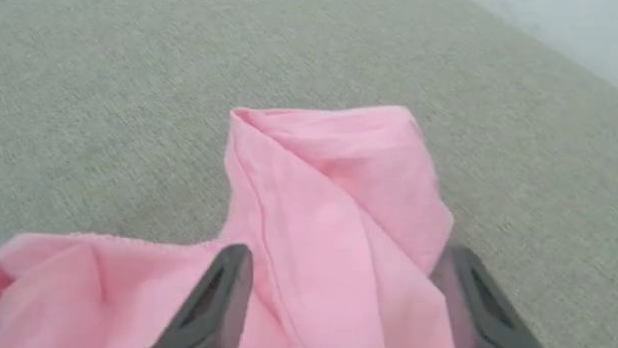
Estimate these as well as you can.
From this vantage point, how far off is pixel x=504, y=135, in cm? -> Roughly 28.9 centimeters from the viewpoint.
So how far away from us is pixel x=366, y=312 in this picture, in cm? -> Around 16.9 centimeters.
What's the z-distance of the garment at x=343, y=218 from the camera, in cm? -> Approximately 19.3 centimeters.
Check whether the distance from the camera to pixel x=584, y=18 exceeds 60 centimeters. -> No.
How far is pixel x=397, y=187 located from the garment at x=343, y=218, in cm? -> About 3.0 centimeters.
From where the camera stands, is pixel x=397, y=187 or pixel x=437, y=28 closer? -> Pixel x=397, y=187 is in front.
